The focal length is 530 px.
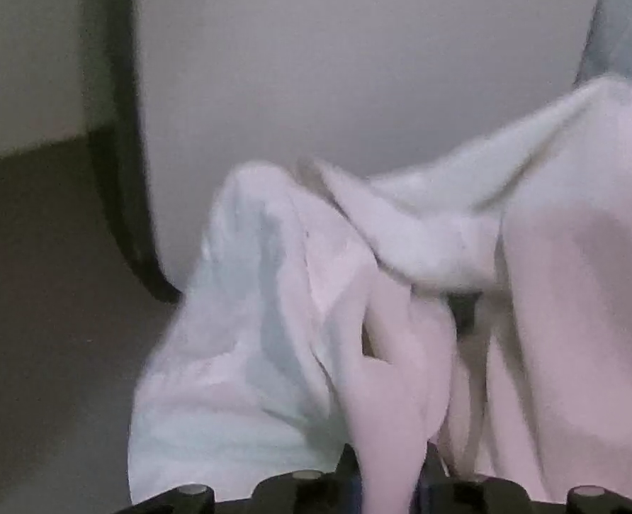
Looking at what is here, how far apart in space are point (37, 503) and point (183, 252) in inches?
7.89

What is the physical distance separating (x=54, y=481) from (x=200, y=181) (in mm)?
219

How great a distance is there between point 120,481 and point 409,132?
32.9cm

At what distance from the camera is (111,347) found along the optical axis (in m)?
0.348

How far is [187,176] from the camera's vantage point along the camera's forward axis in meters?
0.352

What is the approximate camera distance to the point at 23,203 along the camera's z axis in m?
0.386

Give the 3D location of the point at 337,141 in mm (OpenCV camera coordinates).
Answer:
(15, -88, 394)

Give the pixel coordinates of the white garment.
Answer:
(628, 309)

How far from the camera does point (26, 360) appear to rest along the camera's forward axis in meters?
0.328

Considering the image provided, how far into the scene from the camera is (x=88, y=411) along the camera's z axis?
0.311 m

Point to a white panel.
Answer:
(358, 11)

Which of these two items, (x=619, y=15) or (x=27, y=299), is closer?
(x=27, y=299)

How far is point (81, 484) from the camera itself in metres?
0.276

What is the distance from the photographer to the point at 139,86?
11.99 inches

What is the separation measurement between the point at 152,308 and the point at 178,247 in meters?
0.050

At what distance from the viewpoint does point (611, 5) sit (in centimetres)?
47.1

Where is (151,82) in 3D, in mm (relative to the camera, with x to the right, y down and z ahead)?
(-105, -110, 307)
